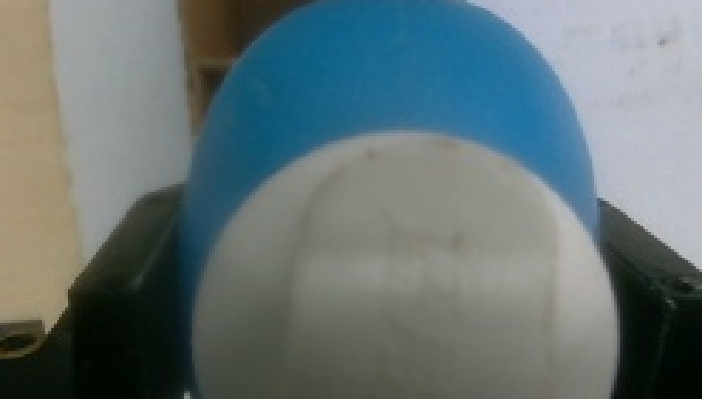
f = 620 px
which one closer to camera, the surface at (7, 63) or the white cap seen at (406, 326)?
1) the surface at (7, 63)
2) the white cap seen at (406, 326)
2) the white cap seen at (406, 326)
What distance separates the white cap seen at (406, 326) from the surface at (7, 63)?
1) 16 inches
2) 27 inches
1) 16 inches
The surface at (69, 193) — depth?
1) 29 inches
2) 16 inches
2) 16 inches
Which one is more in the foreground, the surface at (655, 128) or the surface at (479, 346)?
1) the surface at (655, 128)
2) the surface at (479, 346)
2) the surface at (479, 346)
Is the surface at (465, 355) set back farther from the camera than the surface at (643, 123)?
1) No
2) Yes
1) No
